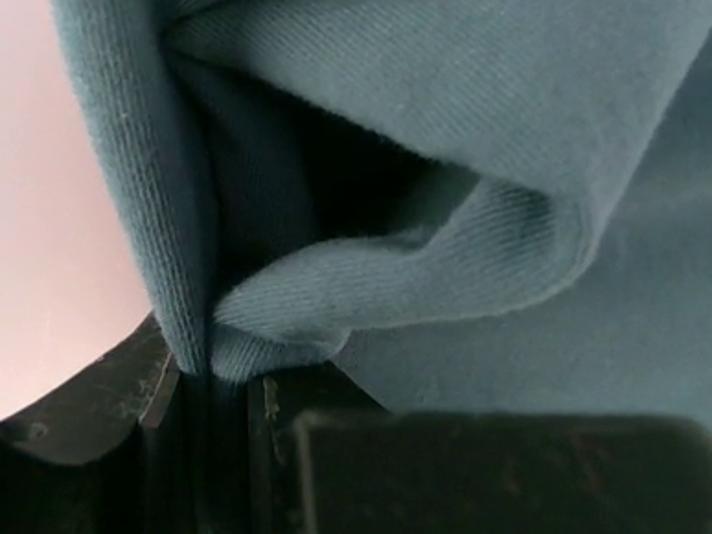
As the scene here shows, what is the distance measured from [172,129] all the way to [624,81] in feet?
0.183

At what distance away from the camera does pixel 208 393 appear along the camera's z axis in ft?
0.321

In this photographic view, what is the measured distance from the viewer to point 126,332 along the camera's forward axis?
0.447 meters

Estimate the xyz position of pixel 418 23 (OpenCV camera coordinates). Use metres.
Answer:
(0.007, -0.029, 0.085)

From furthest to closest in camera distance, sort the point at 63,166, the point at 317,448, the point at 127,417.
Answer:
the point at 63,166
the point at 127,417
the point at 317,448

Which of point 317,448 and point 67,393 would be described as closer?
point 317,448

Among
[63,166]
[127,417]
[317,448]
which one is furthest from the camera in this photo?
[63,166]

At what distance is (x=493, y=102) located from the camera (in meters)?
0.084

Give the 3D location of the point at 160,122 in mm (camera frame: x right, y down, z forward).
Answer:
(-24, -18, 85)

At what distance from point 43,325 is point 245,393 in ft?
1.166

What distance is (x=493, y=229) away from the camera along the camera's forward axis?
90 millimetres

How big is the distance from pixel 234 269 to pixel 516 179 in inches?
1.69

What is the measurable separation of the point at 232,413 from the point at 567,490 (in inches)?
2.62

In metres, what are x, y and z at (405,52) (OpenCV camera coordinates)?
(0.006, -0.026, 0.085)

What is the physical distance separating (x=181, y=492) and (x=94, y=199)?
356 millimetres

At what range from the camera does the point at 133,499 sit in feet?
0.215

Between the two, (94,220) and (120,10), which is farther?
(94,220)

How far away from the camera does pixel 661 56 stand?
9.4cm

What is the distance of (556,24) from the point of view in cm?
8.7

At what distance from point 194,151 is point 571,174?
1.88 inches

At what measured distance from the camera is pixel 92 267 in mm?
423

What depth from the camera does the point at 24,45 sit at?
37.1 centimetres

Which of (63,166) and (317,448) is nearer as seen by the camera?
(317,448)
